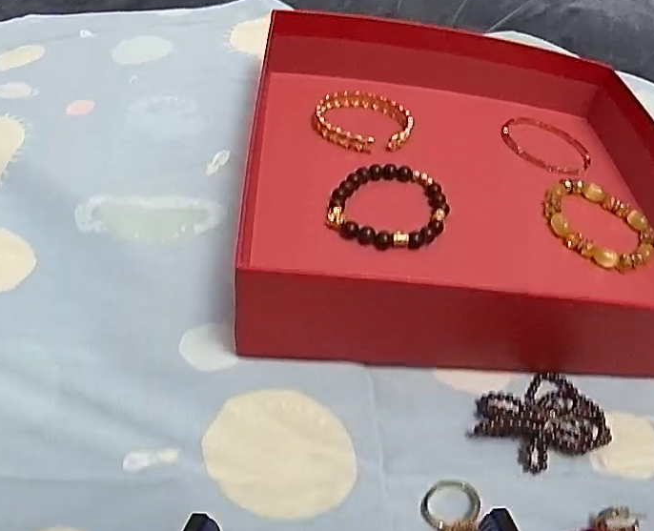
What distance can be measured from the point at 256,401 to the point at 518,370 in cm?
10.7

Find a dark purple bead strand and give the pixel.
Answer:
(541,422)

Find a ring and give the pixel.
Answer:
[451,510]

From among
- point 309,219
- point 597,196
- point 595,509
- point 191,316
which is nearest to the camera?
point 595,509

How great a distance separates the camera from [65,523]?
0.168 metres

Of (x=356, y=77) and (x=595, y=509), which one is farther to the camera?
(x=356, y=77)

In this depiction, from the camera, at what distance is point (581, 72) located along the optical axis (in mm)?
380

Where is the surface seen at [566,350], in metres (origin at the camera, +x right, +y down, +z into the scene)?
(0.097, 0.032, 0.221)

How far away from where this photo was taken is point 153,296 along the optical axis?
238mm

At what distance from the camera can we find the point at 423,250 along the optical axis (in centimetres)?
27.7

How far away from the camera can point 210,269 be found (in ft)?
0.829

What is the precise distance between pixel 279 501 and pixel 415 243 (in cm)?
13.9

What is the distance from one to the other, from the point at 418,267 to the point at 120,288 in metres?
0.133

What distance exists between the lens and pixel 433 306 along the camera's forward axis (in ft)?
0.658

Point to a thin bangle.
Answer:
[543, 143]

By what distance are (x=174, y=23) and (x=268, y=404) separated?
35.5 cm

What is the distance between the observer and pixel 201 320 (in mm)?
232

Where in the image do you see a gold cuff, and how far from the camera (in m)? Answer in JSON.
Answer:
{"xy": [362, 119], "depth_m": 0.354}

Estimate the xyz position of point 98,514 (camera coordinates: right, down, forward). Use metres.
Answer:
(-0.077, 0.080, 0.172)

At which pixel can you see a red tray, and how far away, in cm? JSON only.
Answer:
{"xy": [499, 332], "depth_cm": 21.2}

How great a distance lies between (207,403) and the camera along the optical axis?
20.7 cm

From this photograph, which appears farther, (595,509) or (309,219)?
(309,219)

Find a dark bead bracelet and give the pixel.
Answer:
(389, 210)
